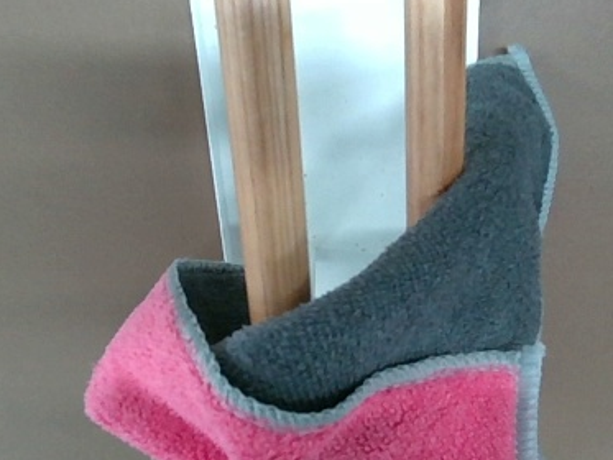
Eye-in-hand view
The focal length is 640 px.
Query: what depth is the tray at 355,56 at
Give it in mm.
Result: 246 mm
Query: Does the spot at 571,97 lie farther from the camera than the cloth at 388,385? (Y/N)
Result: Y
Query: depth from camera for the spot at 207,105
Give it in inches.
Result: 9.9 in
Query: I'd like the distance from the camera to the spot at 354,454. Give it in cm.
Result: 13.9 cm
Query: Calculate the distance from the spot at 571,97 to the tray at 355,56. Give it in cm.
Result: 8.7 cm
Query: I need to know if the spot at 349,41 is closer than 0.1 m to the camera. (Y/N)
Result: N
